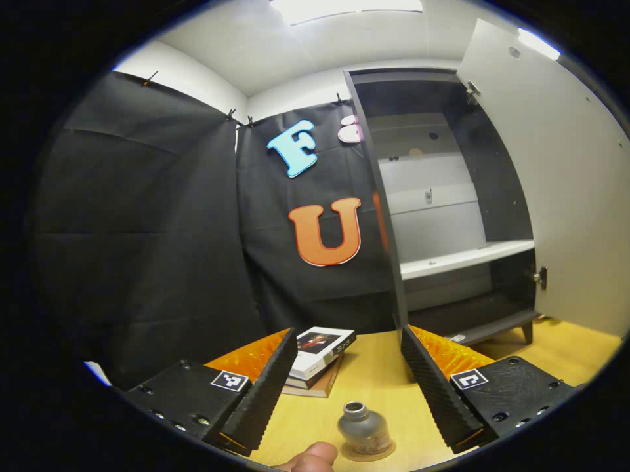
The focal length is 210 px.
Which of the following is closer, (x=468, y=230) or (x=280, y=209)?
(x=468, y=230)

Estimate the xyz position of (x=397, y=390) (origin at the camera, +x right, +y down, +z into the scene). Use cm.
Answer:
(16.9, 41.6, 33.6)

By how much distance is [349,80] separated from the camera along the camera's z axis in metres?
0.395

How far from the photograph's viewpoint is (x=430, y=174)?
575 mm

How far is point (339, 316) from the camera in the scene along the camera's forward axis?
0.773 metres

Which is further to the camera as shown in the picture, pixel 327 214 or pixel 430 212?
pixel 327 214

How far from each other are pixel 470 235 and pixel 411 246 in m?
0.203

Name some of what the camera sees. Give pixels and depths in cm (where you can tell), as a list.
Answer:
- coaster (358,457)
- table (381,373): 42.7 cm

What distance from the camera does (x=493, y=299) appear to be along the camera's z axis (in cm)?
42.1

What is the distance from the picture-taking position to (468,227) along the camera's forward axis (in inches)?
20.51

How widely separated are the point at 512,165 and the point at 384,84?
410 millimetres

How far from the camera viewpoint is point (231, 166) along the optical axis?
3.048ft

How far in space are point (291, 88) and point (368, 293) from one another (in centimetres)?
148.2

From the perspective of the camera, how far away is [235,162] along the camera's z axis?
3.125 ft

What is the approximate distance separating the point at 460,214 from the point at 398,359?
21.45 inches

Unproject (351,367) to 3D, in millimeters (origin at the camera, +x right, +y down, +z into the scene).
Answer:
(86, 436, 494)

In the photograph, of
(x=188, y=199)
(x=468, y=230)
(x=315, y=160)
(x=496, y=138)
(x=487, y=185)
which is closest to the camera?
(x=496, y=138)

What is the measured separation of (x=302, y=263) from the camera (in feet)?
2.764
